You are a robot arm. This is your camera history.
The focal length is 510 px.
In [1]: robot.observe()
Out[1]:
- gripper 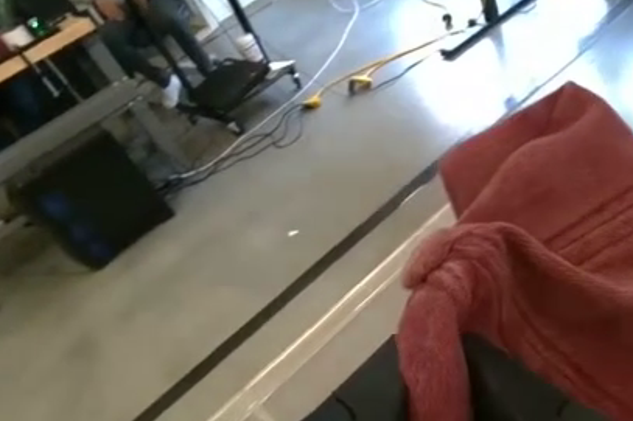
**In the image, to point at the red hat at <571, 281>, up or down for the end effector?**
Up, in the image.

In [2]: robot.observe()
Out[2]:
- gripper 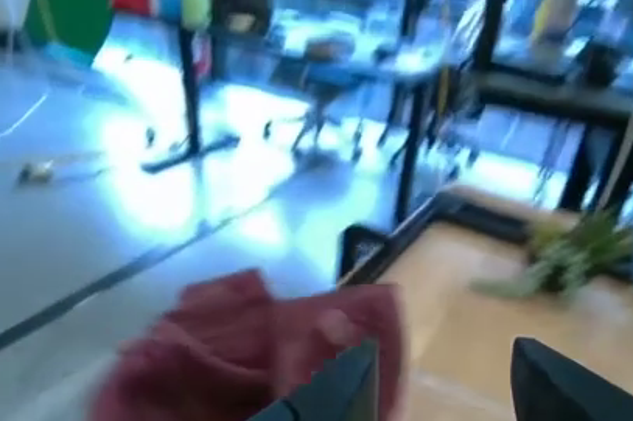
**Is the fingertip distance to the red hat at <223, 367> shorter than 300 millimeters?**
Yes

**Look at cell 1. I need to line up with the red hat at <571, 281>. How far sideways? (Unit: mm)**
Roughly 34 millimeters right for the red hat at <571, 281>.

